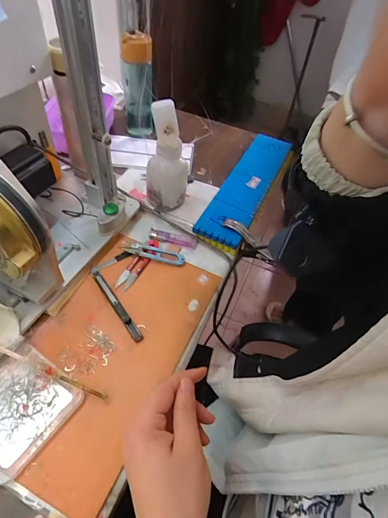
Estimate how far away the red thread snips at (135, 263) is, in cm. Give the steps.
Edge pixels: (154, 239), (116, 289)
Physical span parallel to the image plane: about 9.5 cm
Span in the image = sqrt((154 - 116)^2 + (289 - 239)^2) = 63 px
Focal length: about 310 px
Depth = focal length * physical span / span in the image = 310 * 9.5 / 63 = 46.7 cm
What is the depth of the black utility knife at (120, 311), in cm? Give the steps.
Edge pixels: (94, 271), (140, 341)
Physical span parallel to the image plane: about 11.5 cm
Span in the image = sqrt((140 - 94)^2 + (341 - 271)^2) = 84 px
Depth = focal length * physical span / span in the image = 310 * 11.5 / 84 = 42.4 cm
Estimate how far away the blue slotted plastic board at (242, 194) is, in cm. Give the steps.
Edge pixels: (271, 137), (211, 244)
Physical span parallel to the image plane: about 24.0 cm
Span in the image = sqrt((271 - 211)^2 + (244 - 137)^2) = 123 px
Depth = focal length * physical span / span in the image = 310 * 24.0 / 123 = 60.5 cm
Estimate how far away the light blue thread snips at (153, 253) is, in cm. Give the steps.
Edge pixels: (123, 247), (184, 264)
Physical span parallel to the image plane: about 9.9 cm
Span in the image = sqrt((184 - 123)^2 + (264 - 247)^2) = 63 px
Depth = focal length * physical span / span in the image = 310 * 9.9 / 63 = 48.7 cm
